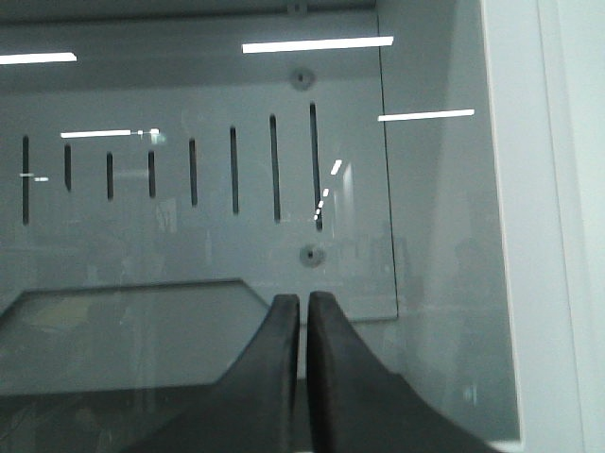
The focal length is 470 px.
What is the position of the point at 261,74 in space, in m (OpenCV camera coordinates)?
(-0.086, -0.275, 0.946)

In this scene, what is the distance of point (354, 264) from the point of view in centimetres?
109.7

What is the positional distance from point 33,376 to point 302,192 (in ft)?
2.45

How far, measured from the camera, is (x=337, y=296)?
1097 mm

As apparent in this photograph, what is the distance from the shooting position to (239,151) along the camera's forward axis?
3.710 ft

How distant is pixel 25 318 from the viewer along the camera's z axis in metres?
1.08

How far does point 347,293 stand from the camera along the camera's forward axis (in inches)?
42.92

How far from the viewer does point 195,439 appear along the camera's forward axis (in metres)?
0.06

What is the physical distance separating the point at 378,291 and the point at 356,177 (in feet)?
0.91

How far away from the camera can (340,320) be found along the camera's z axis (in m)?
0.10

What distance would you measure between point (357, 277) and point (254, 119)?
18.03 inches

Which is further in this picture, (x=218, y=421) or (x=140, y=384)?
(x=140, y=384)

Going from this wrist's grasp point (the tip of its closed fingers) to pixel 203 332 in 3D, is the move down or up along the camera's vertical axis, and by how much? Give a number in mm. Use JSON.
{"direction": "down", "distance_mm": 231}

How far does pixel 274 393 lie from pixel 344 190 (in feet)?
3.38

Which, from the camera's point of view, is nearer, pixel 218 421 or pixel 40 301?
pixel 218 421

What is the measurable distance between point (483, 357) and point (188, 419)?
0.20 metres

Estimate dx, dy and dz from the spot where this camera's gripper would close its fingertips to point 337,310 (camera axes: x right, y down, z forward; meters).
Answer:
(0.008, -0.007, -0.012)

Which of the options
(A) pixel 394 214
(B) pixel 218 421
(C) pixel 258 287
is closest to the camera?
(B) pixel 218 421

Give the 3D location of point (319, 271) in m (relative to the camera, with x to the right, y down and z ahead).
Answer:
(0.033, 0.125, 0.944)

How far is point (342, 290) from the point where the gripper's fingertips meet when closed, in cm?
98.7

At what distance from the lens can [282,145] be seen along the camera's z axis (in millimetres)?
1136

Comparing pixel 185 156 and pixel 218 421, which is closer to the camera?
pixel 218 421

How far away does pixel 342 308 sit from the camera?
109.4 centimetres

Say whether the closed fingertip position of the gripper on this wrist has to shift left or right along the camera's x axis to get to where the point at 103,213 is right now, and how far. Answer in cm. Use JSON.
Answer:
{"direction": "left", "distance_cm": 41.0}

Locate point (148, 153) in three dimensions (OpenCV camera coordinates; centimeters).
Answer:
(-37.2, -13.6, 112.5)

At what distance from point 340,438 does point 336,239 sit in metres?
0.81

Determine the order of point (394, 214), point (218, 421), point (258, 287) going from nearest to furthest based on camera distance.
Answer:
point (218, 421) < point (258, 287) < point (394, 214)
